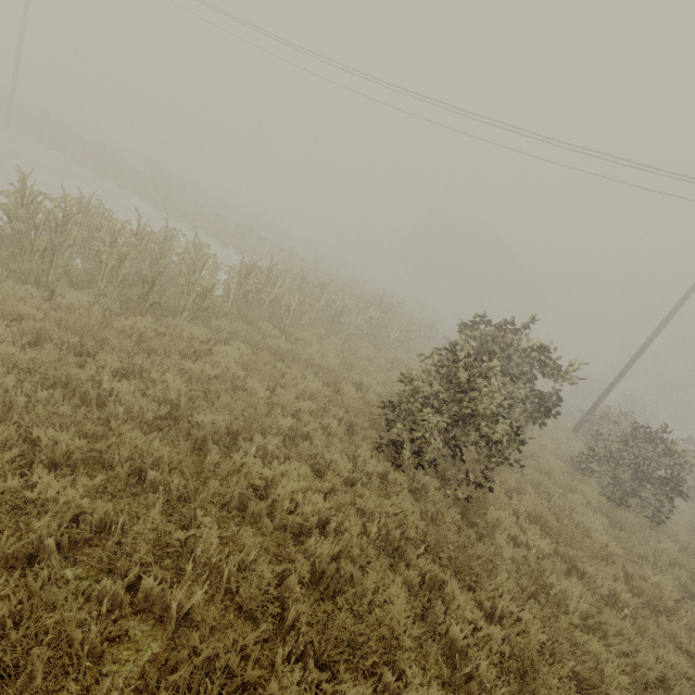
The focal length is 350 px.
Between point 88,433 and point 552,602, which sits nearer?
point 88,433

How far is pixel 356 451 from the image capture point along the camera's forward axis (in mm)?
6586

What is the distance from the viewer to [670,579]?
7.30 metres

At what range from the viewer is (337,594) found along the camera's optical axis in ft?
12.9

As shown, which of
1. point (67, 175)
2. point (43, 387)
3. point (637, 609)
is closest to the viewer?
point (43, 387)

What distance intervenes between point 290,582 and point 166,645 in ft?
3.74

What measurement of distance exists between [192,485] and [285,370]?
4.53 meters

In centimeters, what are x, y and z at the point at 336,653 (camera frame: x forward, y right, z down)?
(316, -10, 278)

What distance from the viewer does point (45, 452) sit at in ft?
11.6

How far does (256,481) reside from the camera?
14.5 ft

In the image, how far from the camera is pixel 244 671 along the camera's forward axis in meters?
2.72

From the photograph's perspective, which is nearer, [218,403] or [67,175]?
[218,403]

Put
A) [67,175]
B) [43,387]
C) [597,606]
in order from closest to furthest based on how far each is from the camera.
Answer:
1. [43,387]
2. [597,606]
3. [67,175]

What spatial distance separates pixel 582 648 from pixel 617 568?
4096 millimetres

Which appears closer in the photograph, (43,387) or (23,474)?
(23,474)

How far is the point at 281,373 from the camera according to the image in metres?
8.23

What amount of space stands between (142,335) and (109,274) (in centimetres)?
181

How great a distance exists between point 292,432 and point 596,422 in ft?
56.1

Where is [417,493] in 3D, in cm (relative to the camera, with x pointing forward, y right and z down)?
(628, 127, 264)

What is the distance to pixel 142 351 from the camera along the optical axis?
21.0ft

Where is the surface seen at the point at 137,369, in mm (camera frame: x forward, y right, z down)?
(5559, -3361, 356)

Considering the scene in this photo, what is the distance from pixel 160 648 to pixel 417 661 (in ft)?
8.54

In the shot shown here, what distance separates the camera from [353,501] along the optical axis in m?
5.34
